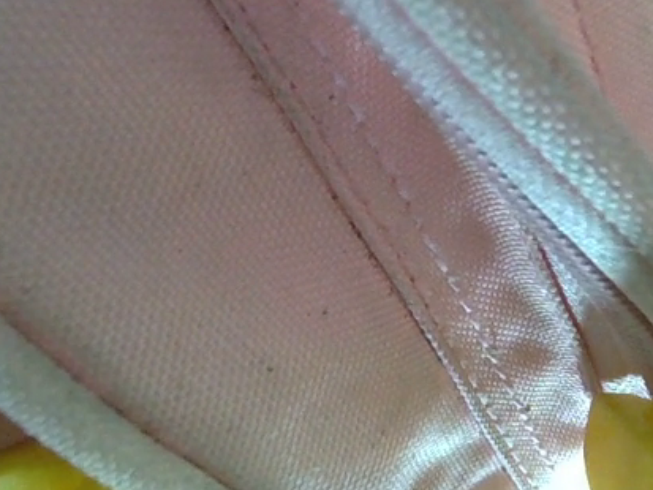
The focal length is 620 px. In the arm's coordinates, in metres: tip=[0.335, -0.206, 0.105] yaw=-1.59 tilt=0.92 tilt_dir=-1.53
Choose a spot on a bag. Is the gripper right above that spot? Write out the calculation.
Bag: pixel (329, 147)
Going straight down, the gripper lands at: (398, 426)
Offset right in the picture ≈ -0.007 m
Offset up in the picture ≈ 0.046 m
Picture right, in the arm's axes = (cos(yaw), sin(yaw)) = (cos(-1.59), sin(-1.59)) = (-0.019, -1.000)
Picture up, in the arm's axes = (-sin(yaw), cos(yaw)) = (1.000, -0.019)
Move = offset right · picture right + offset up · picture up = -0.007 · (-0.019, -1.000) + 0.046 · (1.000, -0.019) = (0.046, 0.006) m
Target = tip + move = (0.335, -0.206) + (0.046, 0.006) = (0.381, -0.200) m
Length of the move = √(0.046² + 0.006²) = 0.046 m
Lined up (within 0.02 m)? 0.046 ≥ 0.02, so no
